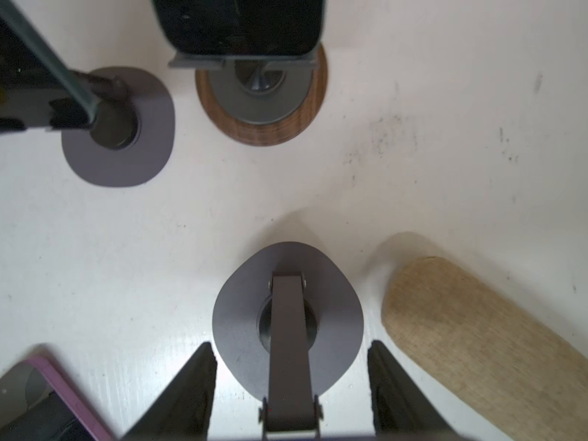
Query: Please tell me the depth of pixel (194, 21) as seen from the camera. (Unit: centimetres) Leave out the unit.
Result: 10
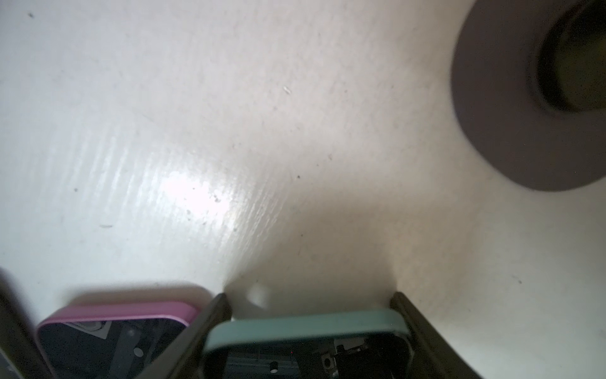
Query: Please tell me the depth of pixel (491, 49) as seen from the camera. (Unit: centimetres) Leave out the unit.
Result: 7
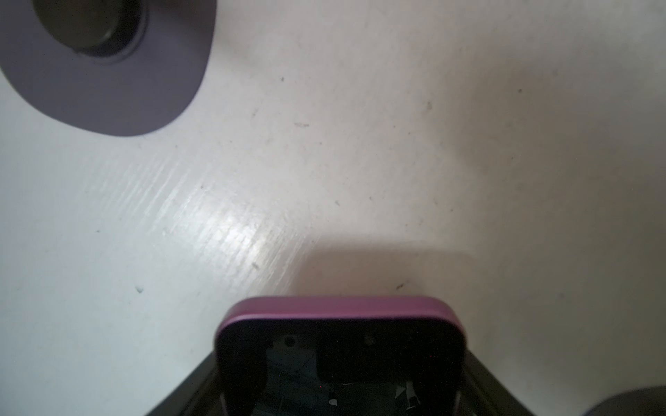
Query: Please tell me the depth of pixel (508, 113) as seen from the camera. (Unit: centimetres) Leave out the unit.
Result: 9
